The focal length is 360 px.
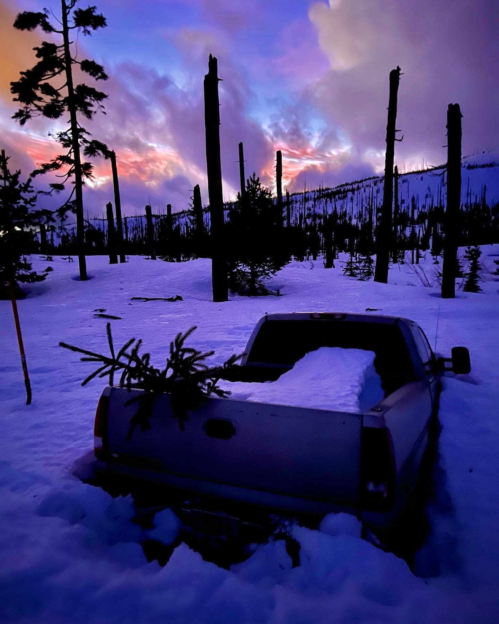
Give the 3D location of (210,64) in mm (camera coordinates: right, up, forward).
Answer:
(-1456, 9166, 13352)

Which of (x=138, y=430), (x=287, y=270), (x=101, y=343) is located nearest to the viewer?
(x=138, y=430)

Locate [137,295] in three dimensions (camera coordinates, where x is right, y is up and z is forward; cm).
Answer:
(-505, 74, 1623)

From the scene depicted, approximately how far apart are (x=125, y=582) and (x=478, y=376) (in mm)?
5634

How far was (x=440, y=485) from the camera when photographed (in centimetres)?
298

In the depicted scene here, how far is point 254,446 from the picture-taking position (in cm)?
212

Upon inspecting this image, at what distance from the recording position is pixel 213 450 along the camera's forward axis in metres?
2.23

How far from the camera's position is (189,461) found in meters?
2.30

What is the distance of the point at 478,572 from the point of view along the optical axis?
2.16m

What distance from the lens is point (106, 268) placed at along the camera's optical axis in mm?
22922

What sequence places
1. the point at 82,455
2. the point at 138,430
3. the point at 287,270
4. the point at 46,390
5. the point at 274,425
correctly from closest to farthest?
1. the point at 274,425
2. the point at 138,430
3. the point at 82,455
4. the point at 46,390
5. the point at 287,270

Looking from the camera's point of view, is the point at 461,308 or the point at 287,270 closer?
the point at 461,308

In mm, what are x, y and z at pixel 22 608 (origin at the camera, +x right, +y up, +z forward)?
(-1188, -1552, 1886)

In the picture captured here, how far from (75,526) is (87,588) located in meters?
0.58

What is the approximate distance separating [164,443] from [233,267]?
14546 millimetres

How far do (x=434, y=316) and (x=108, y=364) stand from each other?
11.4 meters

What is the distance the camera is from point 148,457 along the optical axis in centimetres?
241

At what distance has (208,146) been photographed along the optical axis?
546 inches

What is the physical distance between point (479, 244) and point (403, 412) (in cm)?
4335

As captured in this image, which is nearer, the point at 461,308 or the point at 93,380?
the point at 93,380

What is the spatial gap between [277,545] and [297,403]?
0.86 metres

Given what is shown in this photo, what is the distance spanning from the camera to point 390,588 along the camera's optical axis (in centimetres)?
192
